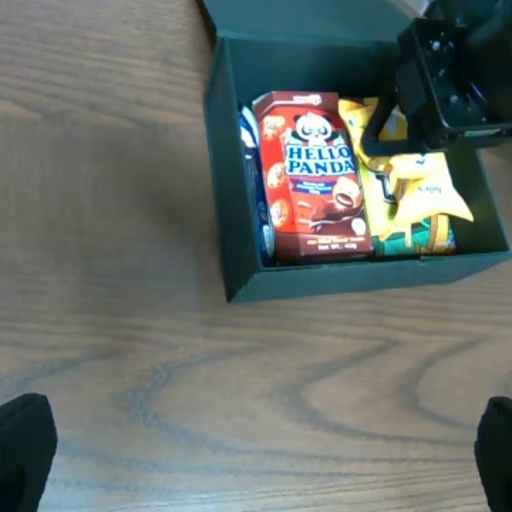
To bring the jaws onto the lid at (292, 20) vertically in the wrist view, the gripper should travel 8 cm up.
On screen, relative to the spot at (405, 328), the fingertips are lower.
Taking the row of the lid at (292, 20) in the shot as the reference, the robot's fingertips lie below it.
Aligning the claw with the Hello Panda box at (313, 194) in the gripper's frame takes 4 cm to the right and 4 cm down.
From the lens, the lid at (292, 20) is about 37 cm away.
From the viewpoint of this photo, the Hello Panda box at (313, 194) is 35 cm away.
